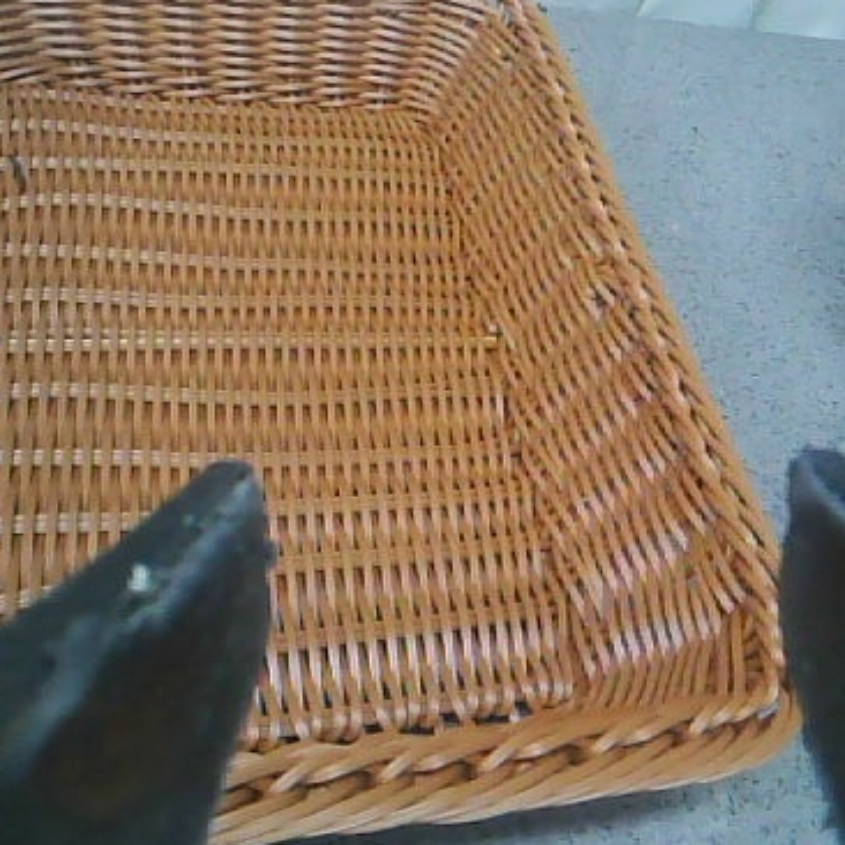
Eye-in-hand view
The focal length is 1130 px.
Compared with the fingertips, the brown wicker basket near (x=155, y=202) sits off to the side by 12.5 centimetres to the left.
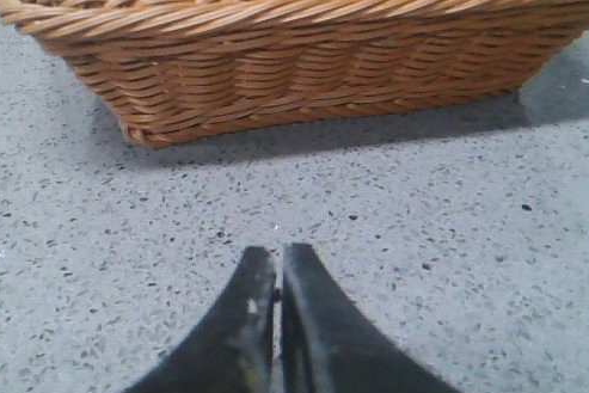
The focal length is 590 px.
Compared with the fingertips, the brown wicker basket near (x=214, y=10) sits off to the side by 1.6 centimetres to the left.
